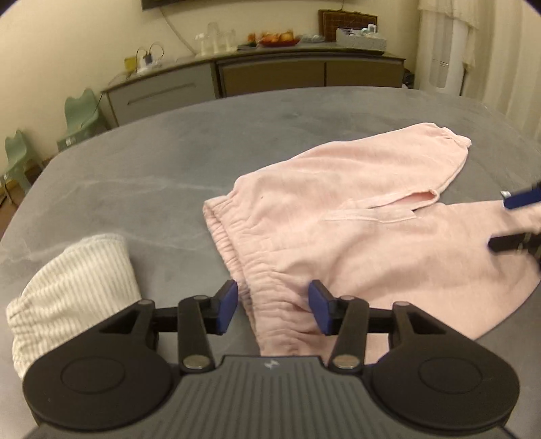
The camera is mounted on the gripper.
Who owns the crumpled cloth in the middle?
The photo doesn't show who it belongs to.
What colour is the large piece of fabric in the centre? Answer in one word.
Pink
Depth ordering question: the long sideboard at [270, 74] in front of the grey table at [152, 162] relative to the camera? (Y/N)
N
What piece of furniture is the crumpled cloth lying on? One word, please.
Table
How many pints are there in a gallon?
Eight pints
